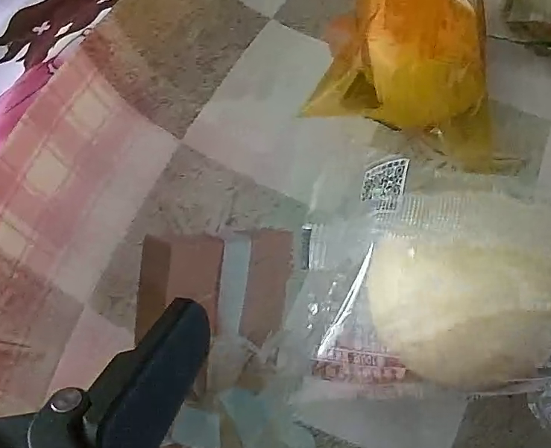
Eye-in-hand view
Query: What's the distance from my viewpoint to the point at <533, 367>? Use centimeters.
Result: 10.2 cm
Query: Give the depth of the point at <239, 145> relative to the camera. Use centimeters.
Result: 16.5 cm
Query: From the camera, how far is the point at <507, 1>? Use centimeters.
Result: 15.4 cm
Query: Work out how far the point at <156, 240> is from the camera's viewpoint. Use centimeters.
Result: 15.5 cm
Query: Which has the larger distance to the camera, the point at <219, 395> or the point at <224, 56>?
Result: The point at <224, 56>
